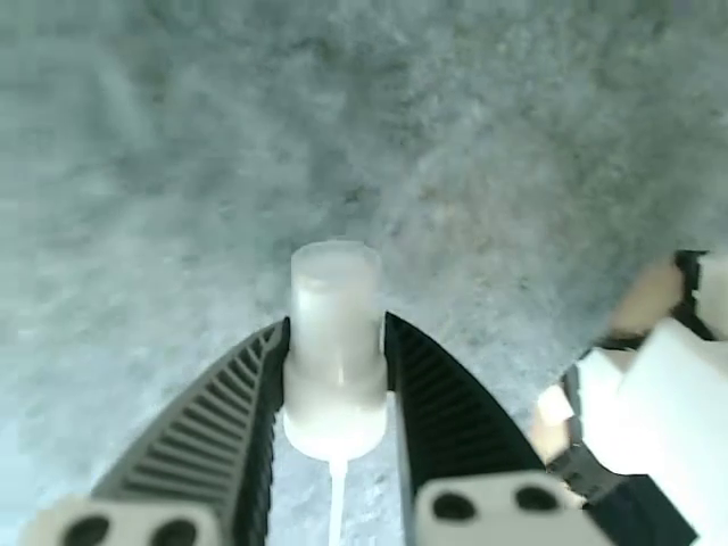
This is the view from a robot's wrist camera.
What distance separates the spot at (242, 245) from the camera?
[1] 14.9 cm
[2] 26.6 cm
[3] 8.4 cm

[1] 14.9 cm

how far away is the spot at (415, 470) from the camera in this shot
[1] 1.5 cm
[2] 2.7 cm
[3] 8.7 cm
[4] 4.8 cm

[3] 8.7 cm

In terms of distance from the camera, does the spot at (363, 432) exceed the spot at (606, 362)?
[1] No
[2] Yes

[1] No

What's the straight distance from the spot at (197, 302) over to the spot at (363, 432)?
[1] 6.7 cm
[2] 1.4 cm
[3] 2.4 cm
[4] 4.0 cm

[1] 6.7 cm

